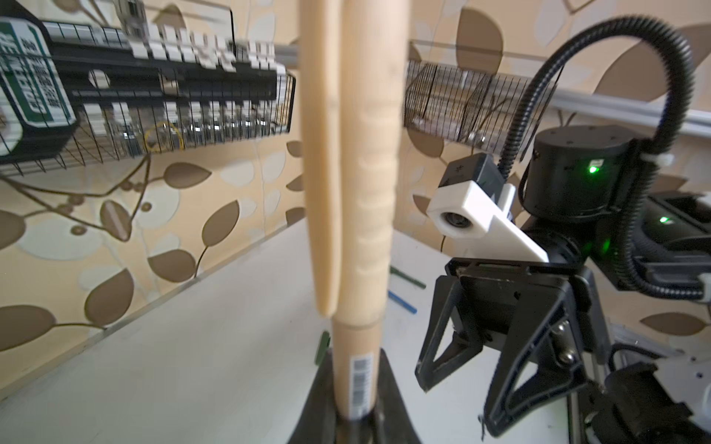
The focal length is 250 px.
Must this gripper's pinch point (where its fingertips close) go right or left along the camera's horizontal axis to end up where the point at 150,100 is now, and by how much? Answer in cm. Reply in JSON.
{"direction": "left", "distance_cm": 21.8}

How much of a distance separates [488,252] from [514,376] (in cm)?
8.1

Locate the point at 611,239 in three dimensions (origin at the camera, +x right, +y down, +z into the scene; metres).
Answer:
(0.200, 0.013, 0.193)

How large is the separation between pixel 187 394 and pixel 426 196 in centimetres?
68.7

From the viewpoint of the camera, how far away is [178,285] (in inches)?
21.43

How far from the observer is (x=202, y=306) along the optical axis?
499mm

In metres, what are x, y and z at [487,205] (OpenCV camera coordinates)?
(0.082, -0.009, 0.153)

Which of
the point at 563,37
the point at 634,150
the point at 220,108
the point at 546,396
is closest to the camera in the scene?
the point at 546,396

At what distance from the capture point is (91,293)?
420mm

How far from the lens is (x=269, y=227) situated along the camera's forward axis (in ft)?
2.332

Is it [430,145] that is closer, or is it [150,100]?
[150,100]

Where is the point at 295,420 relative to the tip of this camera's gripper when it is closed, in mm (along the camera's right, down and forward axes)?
(-89, 227, 275)

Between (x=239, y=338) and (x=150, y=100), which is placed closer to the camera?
(x=150, y=100)

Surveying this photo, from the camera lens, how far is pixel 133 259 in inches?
17.86

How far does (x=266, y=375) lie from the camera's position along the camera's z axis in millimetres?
413

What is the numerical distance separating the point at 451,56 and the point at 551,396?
63.3cm

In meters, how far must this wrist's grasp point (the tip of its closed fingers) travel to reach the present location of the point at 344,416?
0.028

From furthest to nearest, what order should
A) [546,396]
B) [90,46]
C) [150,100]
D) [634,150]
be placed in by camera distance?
[150,100] > [90,46] > [634,150] > [546,396]

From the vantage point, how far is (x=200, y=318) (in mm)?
477

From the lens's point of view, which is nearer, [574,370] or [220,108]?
[574,370]

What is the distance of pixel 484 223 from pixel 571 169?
0.091 metres

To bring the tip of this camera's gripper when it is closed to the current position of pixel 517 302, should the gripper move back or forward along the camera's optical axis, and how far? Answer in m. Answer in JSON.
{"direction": "forward", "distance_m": 0.077}

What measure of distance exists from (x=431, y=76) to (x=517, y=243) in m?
0.528

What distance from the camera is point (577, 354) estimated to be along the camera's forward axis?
0.148 metres

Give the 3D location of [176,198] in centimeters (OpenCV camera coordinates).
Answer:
(-34.4, -4.1, 47.6)

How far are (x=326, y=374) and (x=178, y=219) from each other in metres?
0.542

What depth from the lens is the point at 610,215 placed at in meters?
0.190
